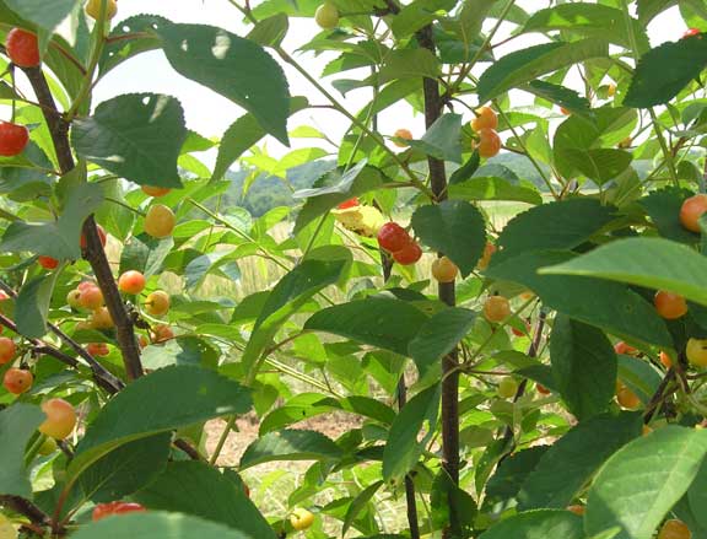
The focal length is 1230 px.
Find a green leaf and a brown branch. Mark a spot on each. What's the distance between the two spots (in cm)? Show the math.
Green leaf: pixel (587, 297), depth ≈ 66.7 cm
Brown branch: pixel (93, 244), depth ≈ 79.2 cm
Offset in the image plane ≈ 29.6 cm
Depth offset = 79.2 − 66.7 = 12.5 cm
Total distance = √(offset in the image plane² + depth offset²) = √(29.6² + 12.5²) = 32.1 cm
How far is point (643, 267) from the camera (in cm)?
50.0
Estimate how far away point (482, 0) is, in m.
0.874
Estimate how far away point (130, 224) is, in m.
1.073
